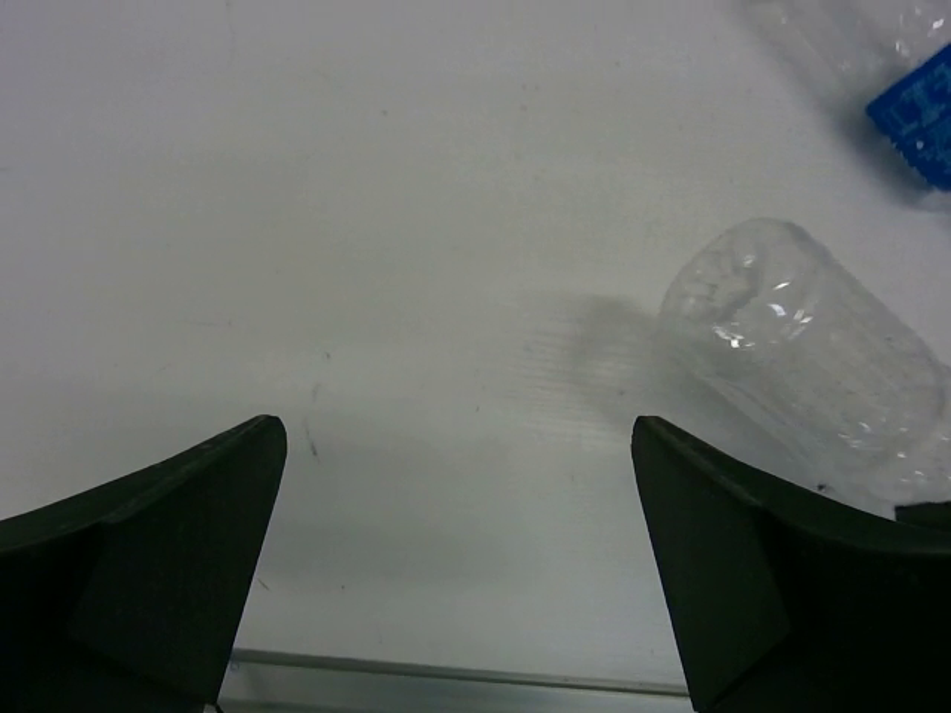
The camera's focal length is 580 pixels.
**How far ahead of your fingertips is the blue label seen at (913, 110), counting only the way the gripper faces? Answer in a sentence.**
The blue label seen at (913, 110) lies ahead of the gripper tips, along the gripper axis, by 22.5 cm.

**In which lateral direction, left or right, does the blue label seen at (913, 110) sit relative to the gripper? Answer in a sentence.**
To grasp the blue label seen at (913, 110), the jaws have to slide right.

